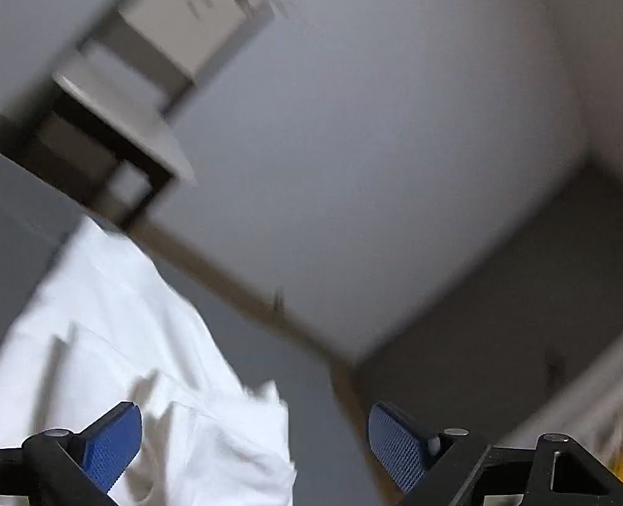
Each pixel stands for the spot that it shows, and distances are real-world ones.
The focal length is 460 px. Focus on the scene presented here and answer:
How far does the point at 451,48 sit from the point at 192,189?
1171 mm

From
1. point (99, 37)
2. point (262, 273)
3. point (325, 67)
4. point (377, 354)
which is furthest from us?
point (377, 354)

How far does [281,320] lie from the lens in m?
2.106

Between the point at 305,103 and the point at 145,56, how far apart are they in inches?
23.22

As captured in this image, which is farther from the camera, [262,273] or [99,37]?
[262,273]

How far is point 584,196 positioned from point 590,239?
274 mm

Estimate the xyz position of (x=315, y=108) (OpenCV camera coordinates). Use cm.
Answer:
(2.2, -52.1, 161.5)

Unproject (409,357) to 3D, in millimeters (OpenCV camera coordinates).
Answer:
(507, 523, 2290)

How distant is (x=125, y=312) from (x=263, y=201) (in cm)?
147.0

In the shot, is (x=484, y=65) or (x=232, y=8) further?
(x=484, y=65)

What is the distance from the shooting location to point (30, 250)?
0.859ft

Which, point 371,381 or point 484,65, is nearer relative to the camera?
point 484,65

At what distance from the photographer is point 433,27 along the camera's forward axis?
1.620 m

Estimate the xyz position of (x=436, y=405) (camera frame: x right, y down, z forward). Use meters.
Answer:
(0.615, 0.711, 2.077)

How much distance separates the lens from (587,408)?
1.697m

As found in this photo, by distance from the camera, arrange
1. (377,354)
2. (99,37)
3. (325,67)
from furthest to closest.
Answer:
(377,354), (325,67), (99,37)

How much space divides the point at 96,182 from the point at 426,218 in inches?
56.29

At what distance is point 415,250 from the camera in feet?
7.204

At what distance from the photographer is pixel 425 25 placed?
1.603 metres

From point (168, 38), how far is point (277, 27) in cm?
37.9

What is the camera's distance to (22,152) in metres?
0.879

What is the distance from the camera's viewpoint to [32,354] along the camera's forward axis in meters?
0.201

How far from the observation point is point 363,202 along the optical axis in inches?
76.18
